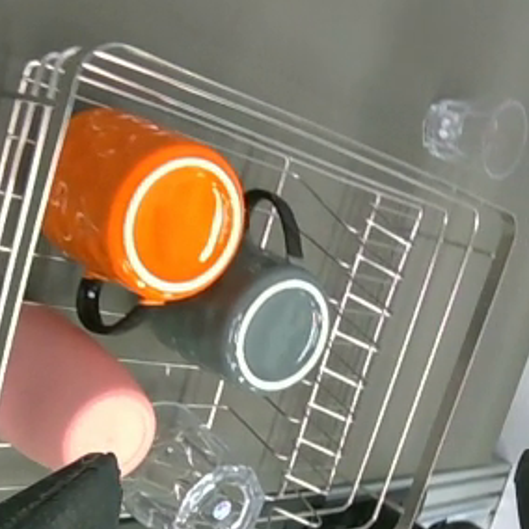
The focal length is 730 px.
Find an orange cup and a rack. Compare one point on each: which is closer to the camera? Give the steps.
Orange cup: pixel (146, 203), depth ≈ 34.9 cm
Rack: pixel (406, 252), depth ≈ 65.7 cm
Comparison: 34.9 < 65.7
Answer: orange cup
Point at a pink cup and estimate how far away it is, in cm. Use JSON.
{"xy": [71, 401], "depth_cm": 34.8}
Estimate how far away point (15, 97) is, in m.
0.374
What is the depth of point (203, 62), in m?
0.467
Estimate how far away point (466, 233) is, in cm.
74.3
